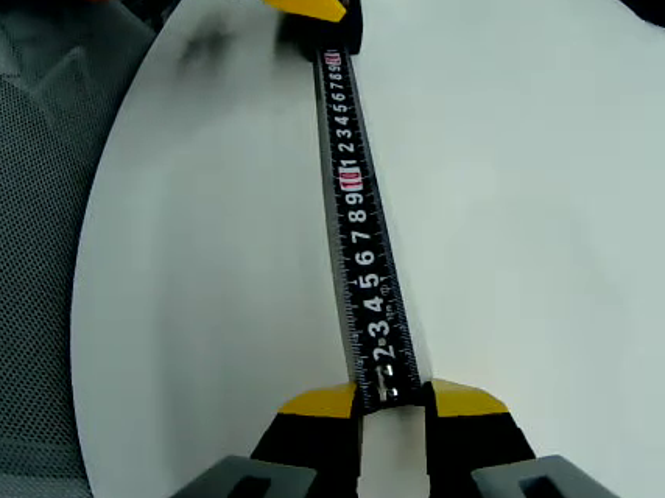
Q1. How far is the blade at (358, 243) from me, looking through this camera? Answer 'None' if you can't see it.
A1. 5 inches.

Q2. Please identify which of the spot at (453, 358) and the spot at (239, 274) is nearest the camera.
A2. The spot at (453, 358).

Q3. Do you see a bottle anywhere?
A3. No.

